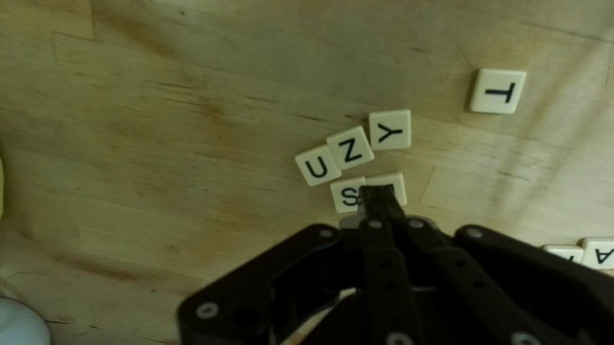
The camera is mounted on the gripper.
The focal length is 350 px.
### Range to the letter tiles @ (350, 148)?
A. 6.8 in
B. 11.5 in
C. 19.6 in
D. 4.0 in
A.

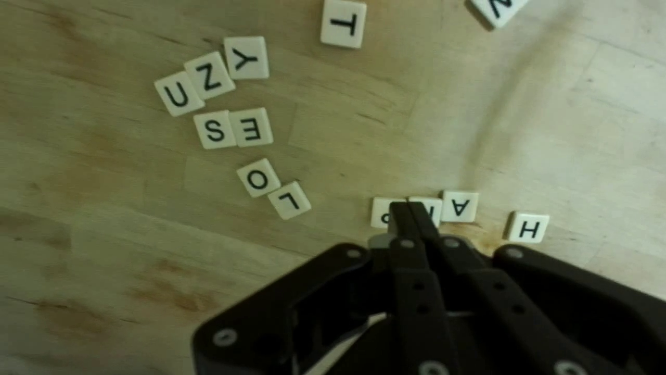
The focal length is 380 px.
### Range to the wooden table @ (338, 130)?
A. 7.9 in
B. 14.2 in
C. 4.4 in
A.

